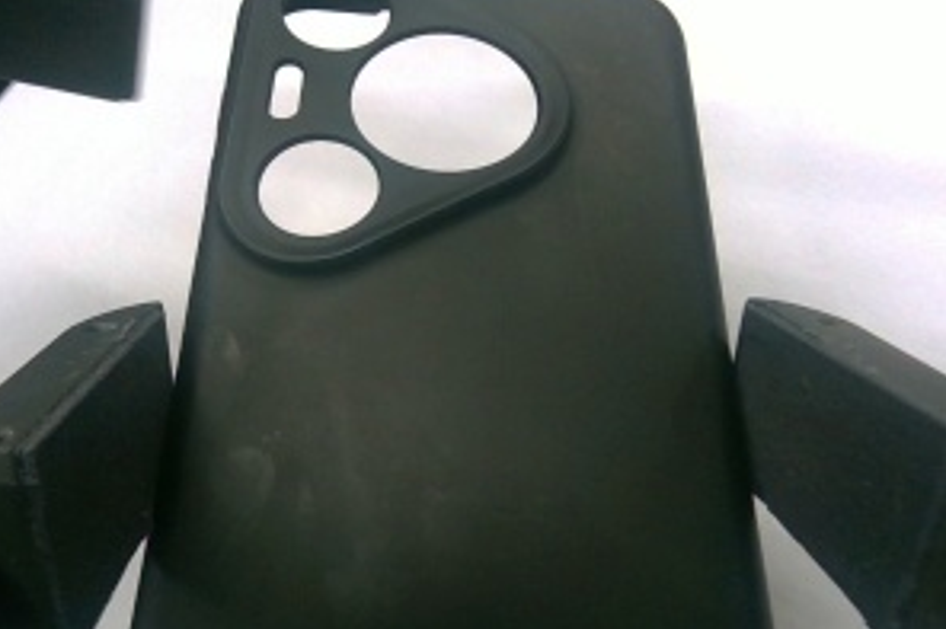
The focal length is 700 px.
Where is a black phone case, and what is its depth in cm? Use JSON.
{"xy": [455, 553], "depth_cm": 8.2}
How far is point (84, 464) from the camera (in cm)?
7.2
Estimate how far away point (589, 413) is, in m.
0.087
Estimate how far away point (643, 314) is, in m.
0.092
